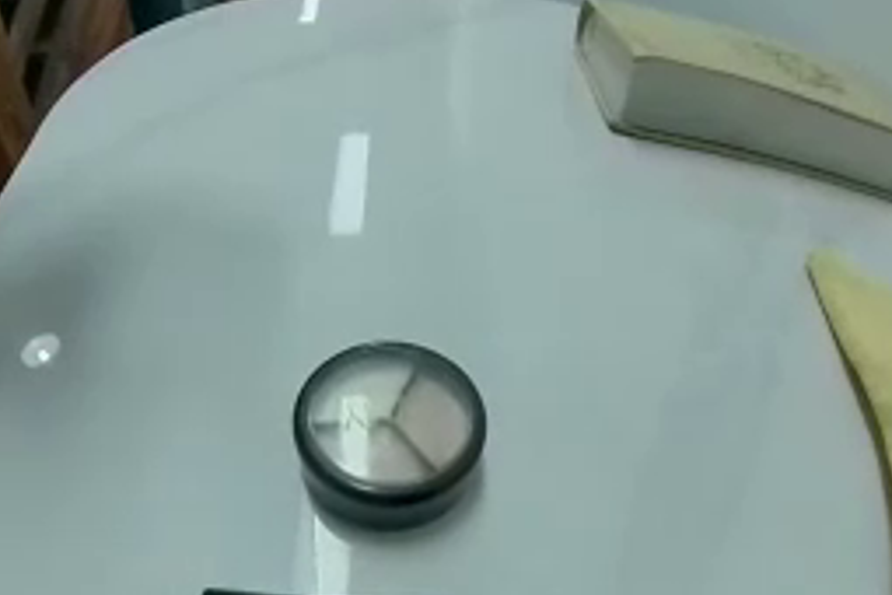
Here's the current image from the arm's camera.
**Question:** Before I do anything, I need to know how wide the round compact is. In centimeters, please. Roughly is fine.
**Answer:** Approximately 5cm

